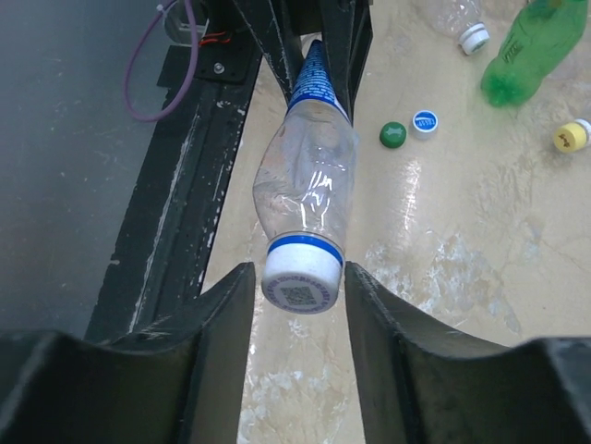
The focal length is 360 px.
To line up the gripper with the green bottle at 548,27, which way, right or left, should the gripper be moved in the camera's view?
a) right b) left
a
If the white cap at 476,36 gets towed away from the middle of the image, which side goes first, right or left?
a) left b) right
b
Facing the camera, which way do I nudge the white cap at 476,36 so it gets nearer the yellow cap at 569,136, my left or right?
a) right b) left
b
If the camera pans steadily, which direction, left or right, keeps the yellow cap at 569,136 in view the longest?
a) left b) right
b
